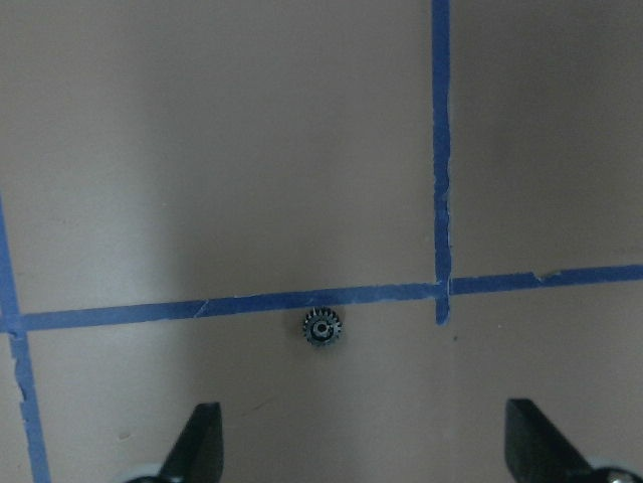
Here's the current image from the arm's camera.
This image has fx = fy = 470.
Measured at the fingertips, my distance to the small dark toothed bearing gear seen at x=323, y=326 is 10.9 centimetres.
